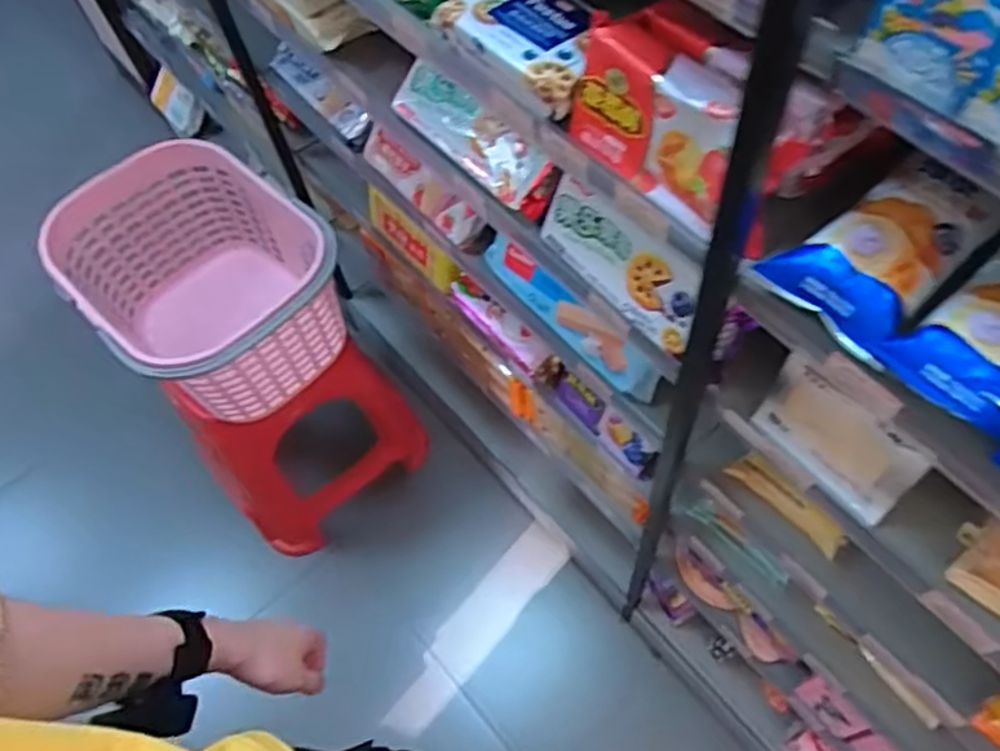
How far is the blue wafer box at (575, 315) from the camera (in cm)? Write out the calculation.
Edges: (493, 240), (655, 393)
Physical size ≈ 26.6 cm
Size in the image = √((655 − 493)² + (393 − 240)²) = 223 px
Focal length ≈ 780 px
Depth = focal length × physical size ÷ size in the image = 780 × 26.6 ÷ 223 = 93.0 cm
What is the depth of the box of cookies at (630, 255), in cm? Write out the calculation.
Edges: (551, 200), (692, 320)
Physical size ≈ 17.9 cm
Size in the image = √((692 − 551)² + (320 − 200)²) = 185 px
Depth = focal length × physical size ÷ size in the image = 780 × 17.9 ÷ 185 = 75.5 cm
